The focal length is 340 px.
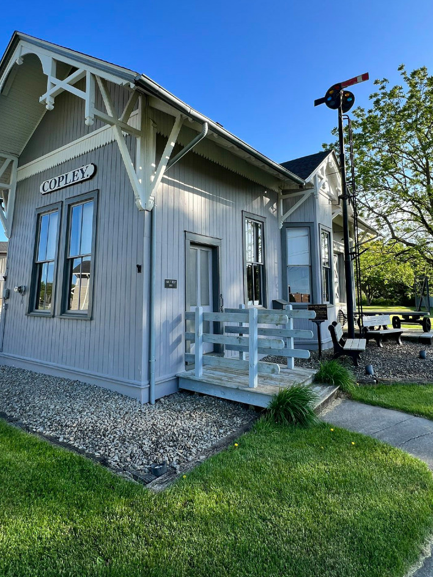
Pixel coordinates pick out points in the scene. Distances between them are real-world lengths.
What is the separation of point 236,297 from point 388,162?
10385 mm

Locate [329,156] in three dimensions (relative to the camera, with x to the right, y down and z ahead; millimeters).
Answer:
(3562, -4184, 10092)

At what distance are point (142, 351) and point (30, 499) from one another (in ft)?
8.12

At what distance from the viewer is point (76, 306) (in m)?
6.53

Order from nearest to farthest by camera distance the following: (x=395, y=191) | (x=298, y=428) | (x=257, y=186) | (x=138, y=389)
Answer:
(x=298, y=428) → (x=138, y=389) → (x=257, y=186) → (x=395, y=191)

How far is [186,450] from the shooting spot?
12.5 feet

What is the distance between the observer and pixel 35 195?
7544 millimetres

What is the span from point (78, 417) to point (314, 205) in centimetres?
755

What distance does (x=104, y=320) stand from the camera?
582 cm

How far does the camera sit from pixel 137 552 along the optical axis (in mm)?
2350

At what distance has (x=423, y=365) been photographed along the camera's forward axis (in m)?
7.19

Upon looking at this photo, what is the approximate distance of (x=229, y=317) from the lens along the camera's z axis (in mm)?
5449

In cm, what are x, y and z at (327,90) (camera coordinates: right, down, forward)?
(276, -496, 781)

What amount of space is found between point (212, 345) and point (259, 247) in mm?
2771

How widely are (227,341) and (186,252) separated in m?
1.76

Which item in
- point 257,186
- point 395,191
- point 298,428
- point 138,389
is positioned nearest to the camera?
point 298,428

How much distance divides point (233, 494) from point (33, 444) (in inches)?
92.1

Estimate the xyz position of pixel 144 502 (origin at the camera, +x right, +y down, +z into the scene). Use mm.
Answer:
(-565, 1649, 2872)

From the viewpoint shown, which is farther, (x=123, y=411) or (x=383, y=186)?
(x=383, y=186)

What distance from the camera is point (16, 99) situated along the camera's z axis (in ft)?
22.2

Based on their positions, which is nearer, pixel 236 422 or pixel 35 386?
pixel 236 422

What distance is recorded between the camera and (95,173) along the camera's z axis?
6.07 m

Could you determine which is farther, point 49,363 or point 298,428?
point 49,363
